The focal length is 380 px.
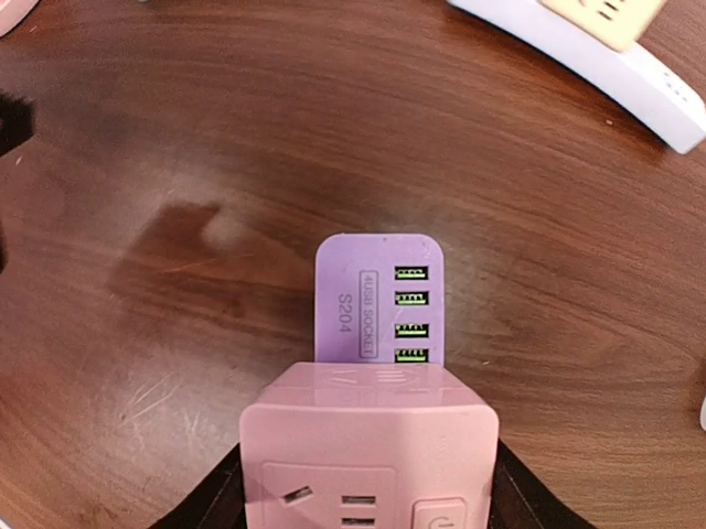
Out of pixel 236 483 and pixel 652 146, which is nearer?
pixel 236 483

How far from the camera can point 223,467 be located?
0.245ft

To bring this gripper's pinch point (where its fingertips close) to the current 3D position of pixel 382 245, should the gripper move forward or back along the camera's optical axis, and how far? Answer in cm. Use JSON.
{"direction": "forward", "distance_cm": 4.9}

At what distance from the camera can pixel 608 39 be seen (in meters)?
0.136

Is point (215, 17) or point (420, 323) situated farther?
point (215, 17)

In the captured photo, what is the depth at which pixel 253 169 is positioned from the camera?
7.03 inches

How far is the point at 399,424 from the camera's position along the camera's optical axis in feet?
0.245

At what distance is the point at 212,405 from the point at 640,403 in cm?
23.0

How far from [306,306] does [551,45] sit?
0.622 feet

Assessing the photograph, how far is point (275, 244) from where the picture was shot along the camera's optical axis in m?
0.174

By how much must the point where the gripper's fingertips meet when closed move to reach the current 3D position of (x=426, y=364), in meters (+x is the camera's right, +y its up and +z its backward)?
(0.023, 0.018, -0.039)

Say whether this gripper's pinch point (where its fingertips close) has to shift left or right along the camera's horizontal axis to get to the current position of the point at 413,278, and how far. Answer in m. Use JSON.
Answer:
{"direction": "right", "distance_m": 0.019}

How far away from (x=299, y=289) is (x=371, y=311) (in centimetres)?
4.6

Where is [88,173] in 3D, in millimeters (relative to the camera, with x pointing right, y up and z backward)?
(-164, 54, -183)

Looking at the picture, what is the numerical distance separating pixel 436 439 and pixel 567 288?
13.0cm

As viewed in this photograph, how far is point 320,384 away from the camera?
0.099 metres

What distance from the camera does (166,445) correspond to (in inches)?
6.41

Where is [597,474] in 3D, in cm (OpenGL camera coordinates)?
(13.2, -11.7, -15.4)

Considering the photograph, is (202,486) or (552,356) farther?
(552,356)

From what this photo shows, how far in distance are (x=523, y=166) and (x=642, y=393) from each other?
5.68 inches

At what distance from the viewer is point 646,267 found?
0.167 m

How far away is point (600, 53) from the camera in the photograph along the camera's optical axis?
0.483 ft

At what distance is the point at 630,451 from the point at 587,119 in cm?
19.3

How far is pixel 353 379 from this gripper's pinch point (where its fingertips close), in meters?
0.025

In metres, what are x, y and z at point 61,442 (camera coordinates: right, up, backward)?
(-0.186, -0.113, -0.163)

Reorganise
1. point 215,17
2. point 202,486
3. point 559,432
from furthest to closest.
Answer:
point 215,17
point 559,432
point 202,486

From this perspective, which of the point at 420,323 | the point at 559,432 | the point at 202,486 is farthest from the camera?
the point at 559,432
